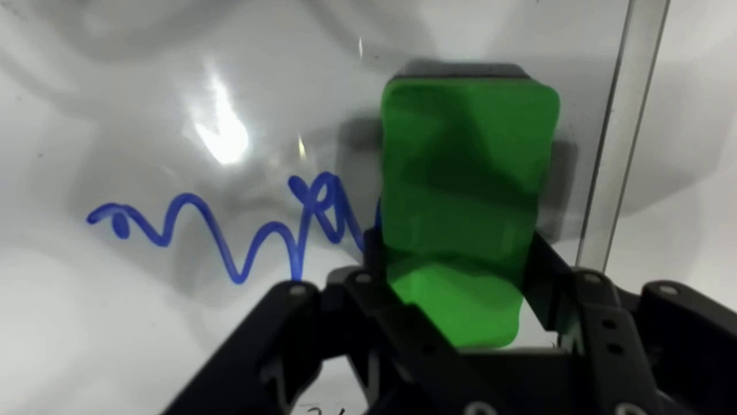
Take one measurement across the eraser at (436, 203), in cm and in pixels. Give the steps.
Physical span ~ 5.4 cm
Edge pixels: (380, 201), (538, 208)
Span in pixels = sqrt((538 - 380)**2 + (208 - 201)**2) = 158 px
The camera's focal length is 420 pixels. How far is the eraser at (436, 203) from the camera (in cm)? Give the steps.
Distance = focal length * physical span / span in pixels = 420 * 5.4 / 158 = 14.4 cm
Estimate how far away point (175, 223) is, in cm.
17.0
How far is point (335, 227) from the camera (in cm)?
17.4
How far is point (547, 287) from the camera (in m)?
0.14
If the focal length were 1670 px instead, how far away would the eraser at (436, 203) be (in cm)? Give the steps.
Distance = focal length * physical span / span in pixels = 1670 * 5.4 / 158 = 57.1 cm
